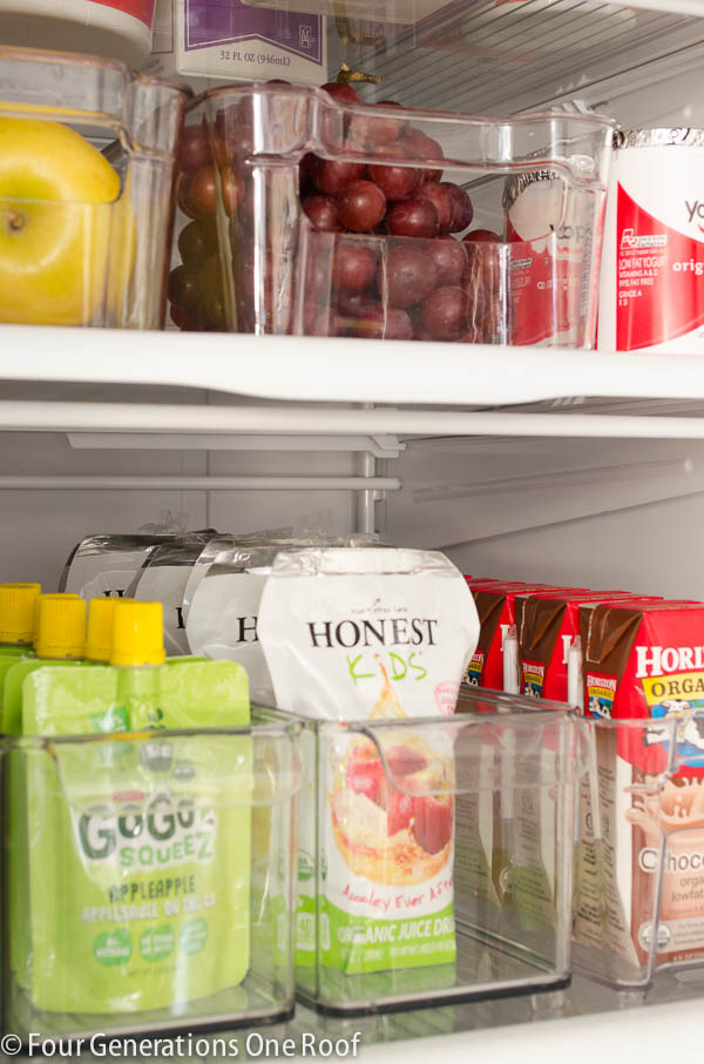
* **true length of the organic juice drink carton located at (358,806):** 156 mm
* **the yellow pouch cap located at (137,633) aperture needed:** 21 mm
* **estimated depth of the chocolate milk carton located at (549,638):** 717 mm
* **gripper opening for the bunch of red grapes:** 117 mm
